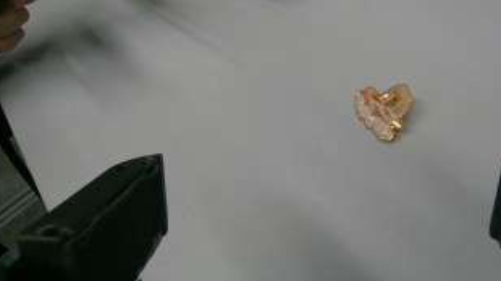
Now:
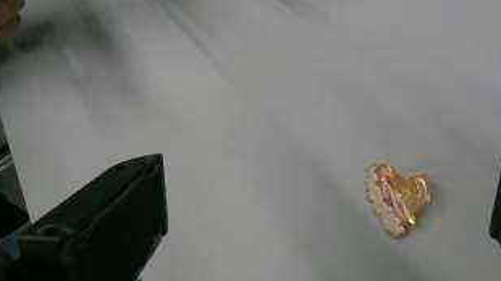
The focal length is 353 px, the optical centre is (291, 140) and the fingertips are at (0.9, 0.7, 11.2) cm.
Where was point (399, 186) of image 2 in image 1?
[385, 99]
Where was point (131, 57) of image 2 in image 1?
[131, 53]
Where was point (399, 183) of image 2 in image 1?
[385, 97]
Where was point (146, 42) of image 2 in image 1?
[144, 41]
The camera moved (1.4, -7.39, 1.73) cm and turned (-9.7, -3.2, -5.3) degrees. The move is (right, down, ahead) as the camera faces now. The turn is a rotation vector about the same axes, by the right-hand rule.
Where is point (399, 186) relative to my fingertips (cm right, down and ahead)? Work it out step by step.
Same point in image 1: (385, 99)
Lens distortion: small
Corrected for the turn = (385, 99) rotated by (9.7, 3.2, 5.3) degrees = (416, 46)
Shift in y = 46 − 186 = -140 px
Pixels from centre = 46 − 140 = -94 px
Depth = (focal length × move down − pixels from centre × move ahead) / shift = (353 × (-7.39) − (-94) × 1.73) / (-140) = (-2608.67 − (-162.62)) / (-140) = -2446.05 / (-140) = 17.5 cm
Right of the camera = (x − centre x) × depth / focal length = (399 − 291) × 17.5 / 353 = 5.4 cm
Down from the camera = (y − centre y) × depth / focal length = (186 − 140) × 17.5 / 353 = 2.3 cm
Offset = (right, down, depth) − fingertips = (5.4, 2.3, 17.5) − (0.9, 0.7, 11.2) = (4.5, 1.6, 6.3) cm
Between the fingers? no
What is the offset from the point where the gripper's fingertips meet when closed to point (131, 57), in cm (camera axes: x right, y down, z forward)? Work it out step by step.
Same point in image 1: (131, 53)
Lens distortion: small
Corrected for the turn = (131, 53) rotated by (9.7, 3.2, 5.3) degrees = (157, -25)
Shift in y = -25 − 57 = -82 px
Pixels from centre = -25 − 140 = -165 px
Depth = (focal length × move down − pixels from centre × move ahead) / shift = (353 × (-7.39) − (-165) × 1.73) / (-82) = (-2608.67 − (-285.45)) / (-82) = -2323.22 / (-82) = 28.3 cm
Right of the camera = (x − centre x) × depth / focal length = (131 − 291) × 28.3 / 353 = -12.8 cm
Down from the camera = (y − centre y) × depth / focal length = (57 − 140) × 28.3 / 353 = -6.7 cm
Offset = (right, down, depth) − fingertips = (-12.8, -6.7, 28.3) − (0.9, 0.7, 11.2) = (-13.7, -7.4, 17.1) cm
Between the fingers? no
